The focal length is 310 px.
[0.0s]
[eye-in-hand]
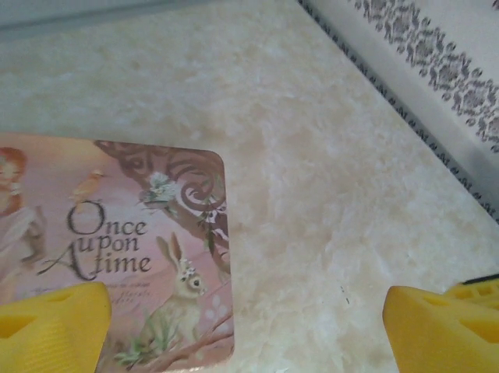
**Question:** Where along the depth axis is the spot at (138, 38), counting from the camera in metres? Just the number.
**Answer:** 0.431

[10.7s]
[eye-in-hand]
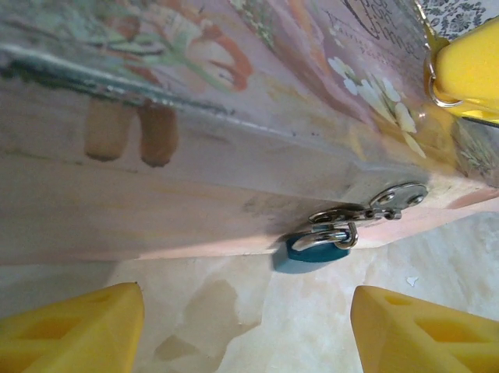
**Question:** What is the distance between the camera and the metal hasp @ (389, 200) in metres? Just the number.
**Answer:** 0.092

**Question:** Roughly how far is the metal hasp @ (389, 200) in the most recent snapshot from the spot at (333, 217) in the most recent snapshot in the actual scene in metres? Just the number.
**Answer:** 0.018

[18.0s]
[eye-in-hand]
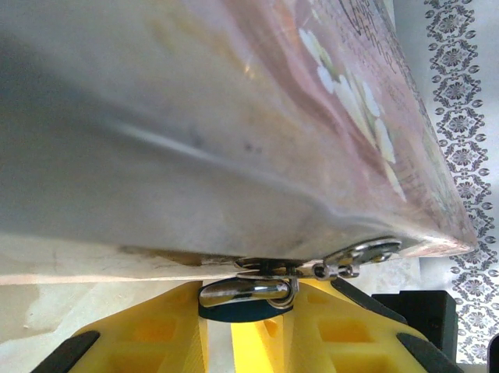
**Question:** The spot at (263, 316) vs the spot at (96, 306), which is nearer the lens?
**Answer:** spot at (263, 316)

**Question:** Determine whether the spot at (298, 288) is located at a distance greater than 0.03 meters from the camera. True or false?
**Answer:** true

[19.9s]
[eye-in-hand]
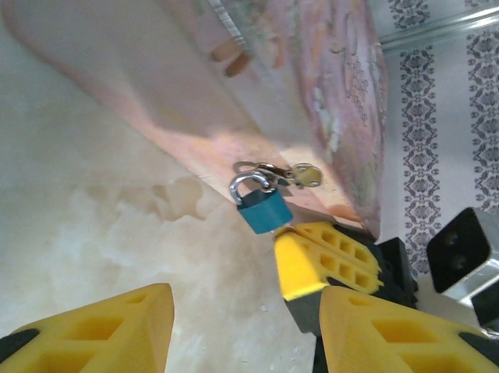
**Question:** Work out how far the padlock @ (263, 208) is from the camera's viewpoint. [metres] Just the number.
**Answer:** 0.164

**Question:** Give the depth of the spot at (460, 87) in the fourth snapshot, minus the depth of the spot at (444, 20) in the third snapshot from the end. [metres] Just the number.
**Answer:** 0.115

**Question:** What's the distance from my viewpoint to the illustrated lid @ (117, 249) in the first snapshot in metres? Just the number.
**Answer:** 0.225

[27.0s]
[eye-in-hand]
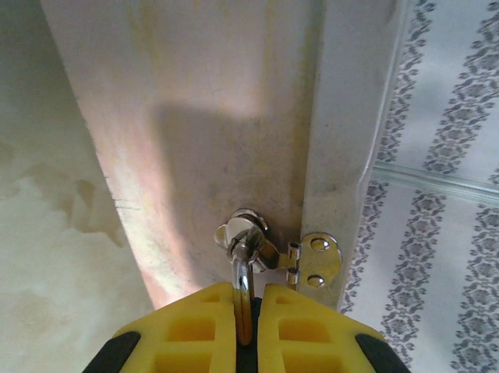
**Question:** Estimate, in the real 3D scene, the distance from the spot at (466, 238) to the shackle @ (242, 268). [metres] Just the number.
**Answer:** 0.803

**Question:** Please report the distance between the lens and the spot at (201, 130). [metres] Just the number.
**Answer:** 0.078

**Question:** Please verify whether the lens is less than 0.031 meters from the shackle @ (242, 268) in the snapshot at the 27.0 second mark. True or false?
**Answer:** false

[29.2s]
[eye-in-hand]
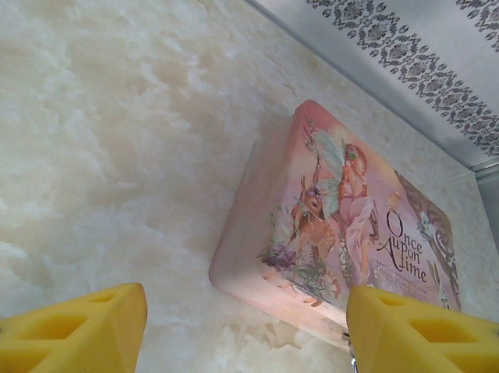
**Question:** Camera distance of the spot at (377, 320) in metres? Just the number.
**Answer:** 0.075

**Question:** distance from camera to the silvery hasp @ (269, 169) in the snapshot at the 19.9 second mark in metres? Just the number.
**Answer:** 0.155

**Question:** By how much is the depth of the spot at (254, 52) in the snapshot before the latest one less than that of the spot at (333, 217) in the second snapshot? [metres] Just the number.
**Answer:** 0.038

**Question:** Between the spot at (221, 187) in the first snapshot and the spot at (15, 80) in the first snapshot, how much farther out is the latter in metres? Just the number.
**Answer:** 0.074

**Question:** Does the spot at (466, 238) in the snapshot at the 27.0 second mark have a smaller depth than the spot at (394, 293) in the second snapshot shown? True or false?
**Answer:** false

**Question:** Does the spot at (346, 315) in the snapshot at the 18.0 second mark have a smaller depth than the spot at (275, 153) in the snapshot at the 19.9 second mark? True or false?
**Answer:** true

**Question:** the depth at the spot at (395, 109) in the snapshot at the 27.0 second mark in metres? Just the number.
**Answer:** 0.636

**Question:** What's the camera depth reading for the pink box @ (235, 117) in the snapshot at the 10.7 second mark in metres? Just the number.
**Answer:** 0.048

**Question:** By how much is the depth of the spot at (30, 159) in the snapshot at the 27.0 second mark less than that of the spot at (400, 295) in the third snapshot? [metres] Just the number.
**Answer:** 0.051

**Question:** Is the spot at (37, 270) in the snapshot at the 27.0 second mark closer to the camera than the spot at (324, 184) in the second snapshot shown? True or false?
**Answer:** false

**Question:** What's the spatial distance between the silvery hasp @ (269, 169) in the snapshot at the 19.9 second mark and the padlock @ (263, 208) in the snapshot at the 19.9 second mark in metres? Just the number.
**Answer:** 0.022

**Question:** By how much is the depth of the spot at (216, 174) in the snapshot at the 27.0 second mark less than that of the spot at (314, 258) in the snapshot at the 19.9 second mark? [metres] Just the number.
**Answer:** 0.096

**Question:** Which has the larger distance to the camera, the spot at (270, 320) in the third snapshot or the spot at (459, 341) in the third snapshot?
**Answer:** spot at (459, 341) in the third snapshot

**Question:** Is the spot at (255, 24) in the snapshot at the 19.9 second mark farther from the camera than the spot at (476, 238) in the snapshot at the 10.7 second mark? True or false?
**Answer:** false

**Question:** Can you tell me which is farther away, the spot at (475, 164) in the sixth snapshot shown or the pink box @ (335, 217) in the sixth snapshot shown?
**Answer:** spot at (475, 164) in the sixth snapshot shown

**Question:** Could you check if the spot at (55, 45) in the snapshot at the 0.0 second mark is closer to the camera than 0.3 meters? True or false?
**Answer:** false

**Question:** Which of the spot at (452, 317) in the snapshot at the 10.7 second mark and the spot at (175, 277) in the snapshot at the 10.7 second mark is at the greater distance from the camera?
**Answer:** spot at (175, 277) in the snapshot at the 10.7 second mark

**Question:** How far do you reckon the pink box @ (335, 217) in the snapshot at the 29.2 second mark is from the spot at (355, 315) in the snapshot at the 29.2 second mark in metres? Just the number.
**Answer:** 0.165

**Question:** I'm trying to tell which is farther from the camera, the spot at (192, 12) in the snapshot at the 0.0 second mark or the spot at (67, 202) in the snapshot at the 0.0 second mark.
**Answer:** spot at (192, 12) in the snapshot at the 0.0 second mark

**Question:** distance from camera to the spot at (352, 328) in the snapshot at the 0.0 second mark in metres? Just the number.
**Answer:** 0.346

